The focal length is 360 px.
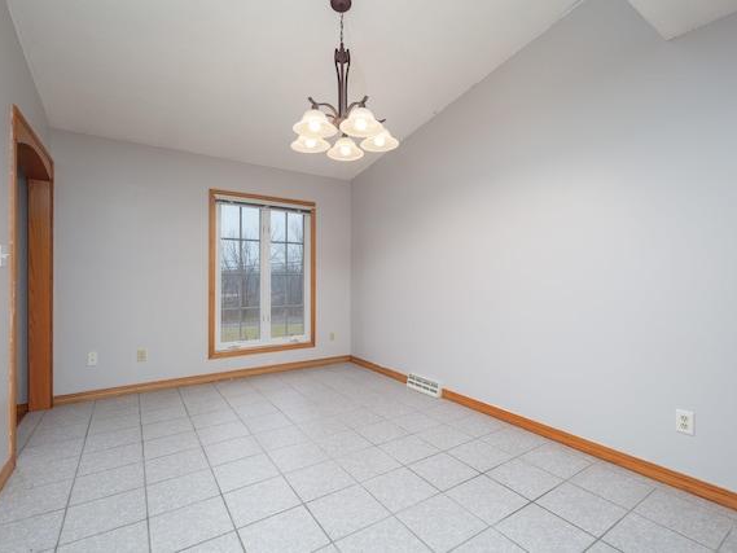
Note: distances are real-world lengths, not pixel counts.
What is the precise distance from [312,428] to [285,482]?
734 mm

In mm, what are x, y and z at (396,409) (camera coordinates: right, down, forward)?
(253, 1154, 3122)

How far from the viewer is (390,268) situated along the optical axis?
13.6ft

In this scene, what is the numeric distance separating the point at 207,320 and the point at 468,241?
9.23 ft

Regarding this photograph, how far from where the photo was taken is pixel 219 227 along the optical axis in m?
4.07

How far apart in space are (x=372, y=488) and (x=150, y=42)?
311cm

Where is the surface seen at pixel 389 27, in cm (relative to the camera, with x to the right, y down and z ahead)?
(15, -170, 247)

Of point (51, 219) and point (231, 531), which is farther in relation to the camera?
point (51, 219)

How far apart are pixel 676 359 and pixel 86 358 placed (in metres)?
4.48

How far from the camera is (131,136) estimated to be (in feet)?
11.4

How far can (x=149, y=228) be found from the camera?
12.0ft

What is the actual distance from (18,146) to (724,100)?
418 centimetres

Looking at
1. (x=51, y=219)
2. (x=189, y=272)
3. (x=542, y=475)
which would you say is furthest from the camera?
(x=189, y=272)

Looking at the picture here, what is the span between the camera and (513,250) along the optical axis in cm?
277

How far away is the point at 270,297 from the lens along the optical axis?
4380mm

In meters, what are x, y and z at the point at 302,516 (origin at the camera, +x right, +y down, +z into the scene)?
(-0.31, 1.13, 1.73)

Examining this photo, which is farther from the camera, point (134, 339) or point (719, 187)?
point (134, 339)

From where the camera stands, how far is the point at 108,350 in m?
3.47

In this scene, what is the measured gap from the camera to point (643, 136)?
2.05 meters

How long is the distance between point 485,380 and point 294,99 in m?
2.90

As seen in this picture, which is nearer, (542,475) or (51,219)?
(542,475)

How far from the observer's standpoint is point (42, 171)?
295 centimetres

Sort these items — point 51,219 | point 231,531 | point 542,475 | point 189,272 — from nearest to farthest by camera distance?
point 231,531, point 542,475, point 51,219, point 189,272
